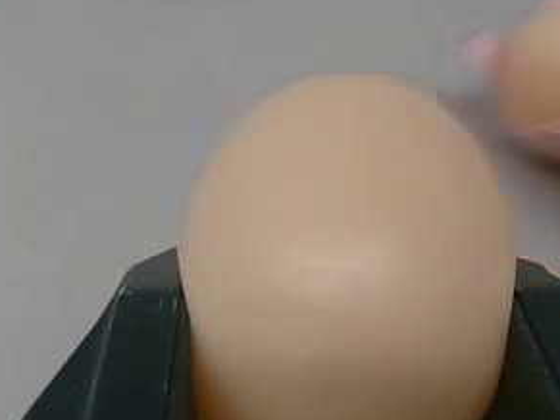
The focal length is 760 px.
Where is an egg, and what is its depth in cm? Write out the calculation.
Position in the image: (349, 264)
Endpoints: (188, 310), (514, 273)
Size in the image = √((514 − 188)² + (310 − 273)²) = 328 px
Actual size ≈ 3.4 cm
Distance = focal length × actual size ÷ size in the image = 760 × 3.4 ÷ 328 = 7.9 cm
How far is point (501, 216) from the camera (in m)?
0.08
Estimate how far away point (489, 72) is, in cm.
21.4
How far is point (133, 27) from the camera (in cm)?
26.5
